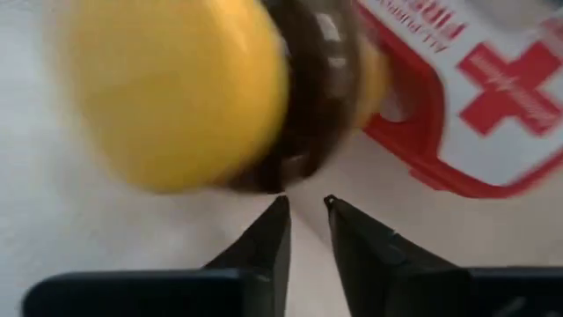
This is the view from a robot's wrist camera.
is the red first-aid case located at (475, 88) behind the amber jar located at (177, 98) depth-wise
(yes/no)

yes

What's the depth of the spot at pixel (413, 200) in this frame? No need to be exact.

approx. 24 centimetres

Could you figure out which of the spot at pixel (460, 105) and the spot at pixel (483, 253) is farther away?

the spot at pixel (483, 253)

